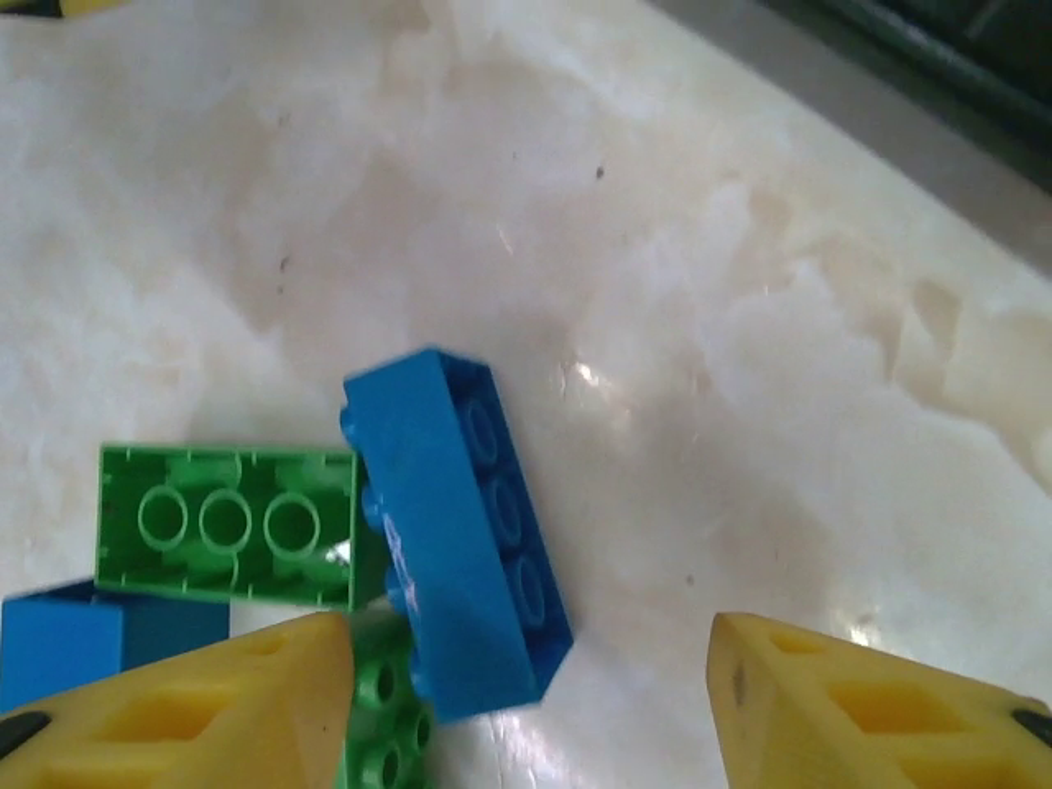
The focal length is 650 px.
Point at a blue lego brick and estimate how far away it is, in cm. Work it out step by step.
Location: (472, 582)
Edge pixels: (405, 357), (507, 707)
Size in the image = √((507 - 405)² + (707 - 357)²) = 365 px
Actual size ≈ 6.3 cm
Depth = focal length × actual size / size in the image = 650 × 6.3 / 365 = 11.2 cm
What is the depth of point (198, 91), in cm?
16.8
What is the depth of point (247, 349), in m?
0.160
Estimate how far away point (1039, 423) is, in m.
0.118
